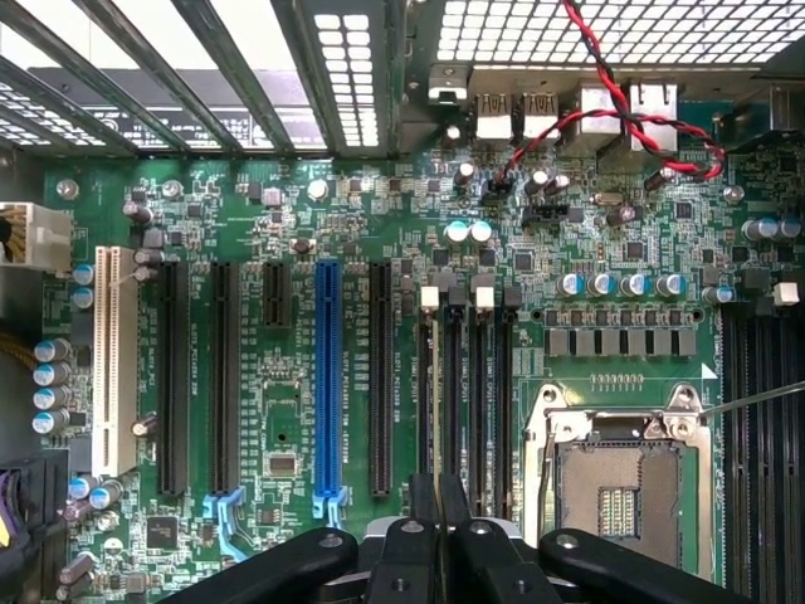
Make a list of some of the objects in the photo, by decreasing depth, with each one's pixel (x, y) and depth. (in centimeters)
1. green motherboard: [315, 337]; 20.1 cm
2. black plastic part: [764, 443]; 20.0 cm
3. black plastic part: [453, 398]; 20.0 cm
4. black plastic part: [424, 404]; 20.0 cm
5. black plastic part: [503, 380]; 20.0 cm
6. black plastic part: [478, 324]; 19.8 cm
7. black plastic part: [381, 300]; 19.8 cm
8. black plastic part: [224, 410]; 19.8 cm
9. black plastic part: [552, 214]; 19.7 cm
10. black plastic part: [277, 282]; 19.7 cm
11. black plastic part: [172, 283]; 19.5 cm
12. black plastic part: [493, 193]; 19.4 cm
13. black plastic part: [29, 569]; 15.1 cm
14. black plastic part: [609, 570]; 8.7 cm

